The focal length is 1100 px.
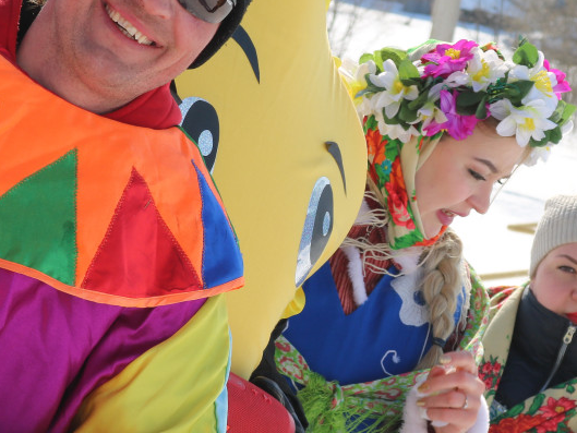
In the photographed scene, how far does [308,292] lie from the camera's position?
235cm

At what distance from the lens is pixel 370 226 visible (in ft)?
7.89

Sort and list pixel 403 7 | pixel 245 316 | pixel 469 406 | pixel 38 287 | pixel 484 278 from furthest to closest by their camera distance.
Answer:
pixel 403 7
pixel 484 278
pixel 469 406
pixel 245 316
pixel 38 287

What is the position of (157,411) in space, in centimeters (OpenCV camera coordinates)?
(-16, 24, 138)

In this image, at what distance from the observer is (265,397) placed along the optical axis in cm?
185

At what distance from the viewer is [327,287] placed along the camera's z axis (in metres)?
2.35

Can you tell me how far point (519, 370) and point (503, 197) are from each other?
51.4 ft

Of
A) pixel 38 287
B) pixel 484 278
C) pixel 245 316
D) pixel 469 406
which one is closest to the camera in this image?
pixel 38 287

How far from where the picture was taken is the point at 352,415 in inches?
91.0

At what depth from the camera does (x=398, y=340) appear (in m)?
2.40

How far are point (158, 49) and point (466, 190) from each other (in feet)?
3.66

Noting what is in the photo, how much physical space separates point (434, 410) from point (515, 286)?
0.84 meters

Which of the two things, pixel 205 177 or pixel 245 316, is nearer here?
pixel 205 177

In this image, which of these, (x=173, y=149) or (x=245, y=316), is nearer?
(x=173, y=149)

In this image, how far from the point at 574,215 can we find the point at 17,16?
1.77 metres

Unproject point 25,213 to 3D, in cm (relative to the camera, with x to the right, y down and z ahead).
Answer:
(-32, 0, 135)

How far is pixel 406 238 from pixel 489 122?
33cm

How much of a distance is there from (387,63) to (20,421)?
150 cm

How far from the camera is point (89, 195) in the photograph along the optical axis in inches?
54.6

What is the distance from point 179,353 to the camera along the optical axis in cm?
141

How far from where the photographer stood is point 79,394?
139 cm

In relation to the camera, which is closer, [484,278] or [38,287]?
[38,287]

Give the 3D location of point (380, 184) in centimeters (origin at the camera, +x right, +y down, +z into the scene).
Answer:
(21, -7, 246)
